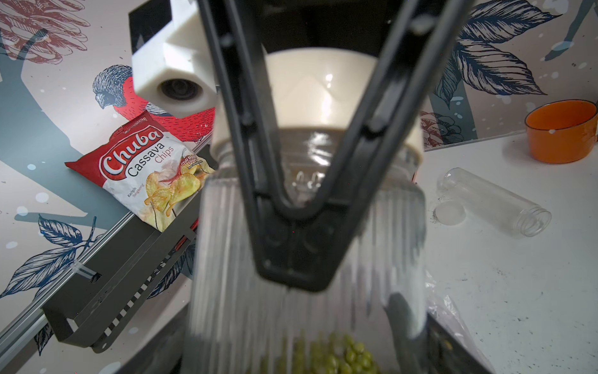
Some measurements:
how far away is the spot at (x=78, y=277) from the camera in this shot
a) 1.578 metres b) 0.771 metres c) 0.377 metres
c) 0.377 metres

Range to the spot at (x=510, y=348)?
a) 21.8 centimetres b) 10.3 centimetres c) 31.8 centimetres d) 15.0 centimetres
c) 31.8 centimetres

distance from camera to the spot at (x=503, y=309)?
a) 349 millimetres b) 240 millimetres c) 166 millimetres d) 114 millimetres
a) 349 millimetres

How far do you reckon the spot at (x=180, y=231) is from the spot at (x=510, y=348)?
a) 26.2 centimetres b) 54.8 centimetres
b) 54.8 centimetres

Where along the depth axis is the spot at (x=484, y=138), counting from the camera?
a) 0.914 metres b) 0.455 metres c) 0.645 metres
c) 0.645 metres

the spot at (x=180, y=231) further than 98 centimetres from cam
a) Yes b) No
b) No

